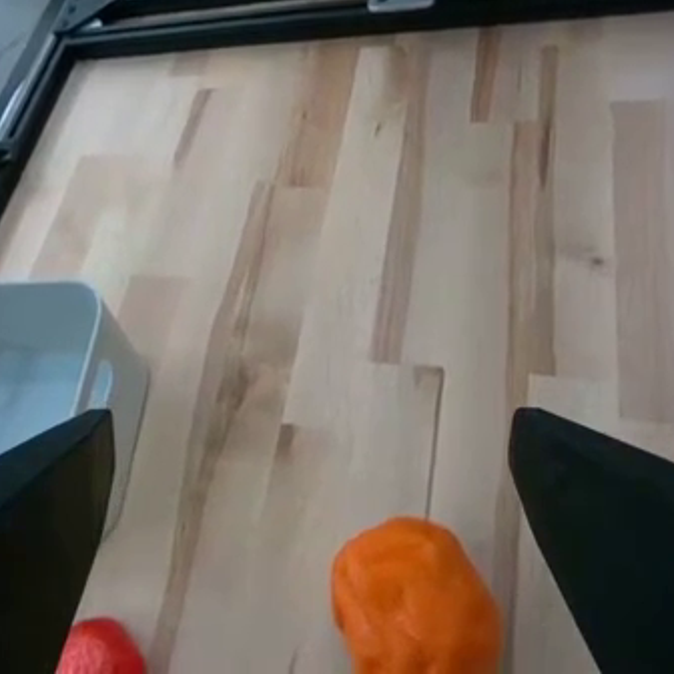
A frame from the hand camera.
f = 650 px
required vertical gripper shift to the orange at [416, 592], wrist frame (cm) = 14 down
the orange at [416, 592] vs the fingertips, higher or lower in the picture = lower
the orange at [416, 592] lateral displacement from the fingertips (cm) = 5 to the right
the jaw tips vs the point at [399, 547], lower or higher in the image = higher
